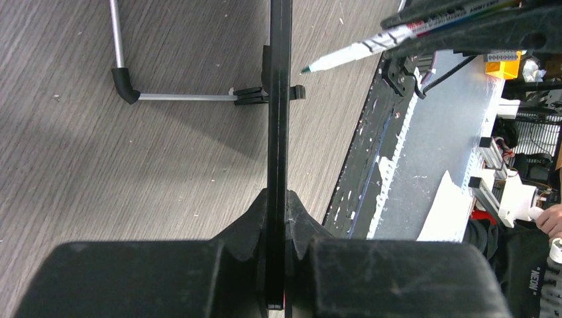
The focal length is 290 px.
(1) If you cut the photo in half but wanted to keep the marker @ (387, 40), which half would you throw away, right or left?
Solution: left
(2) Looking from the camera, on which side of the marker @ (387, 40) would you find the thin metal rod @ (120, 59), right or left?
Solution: left
